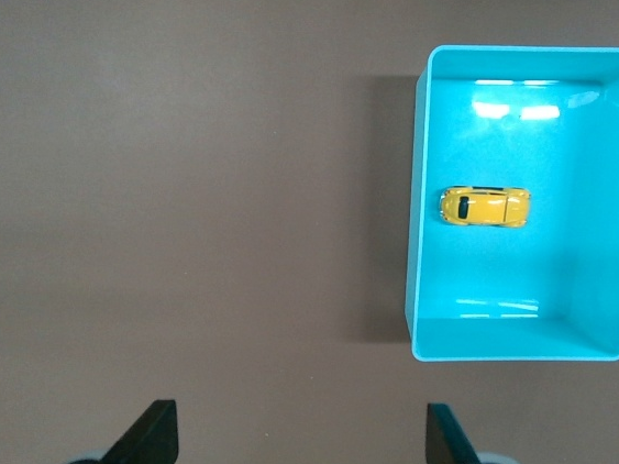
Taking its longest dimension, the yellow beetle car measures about ten centimetres.
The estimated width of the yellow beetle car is four centimetres.
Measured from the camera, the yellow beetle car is fifty centimetres away.
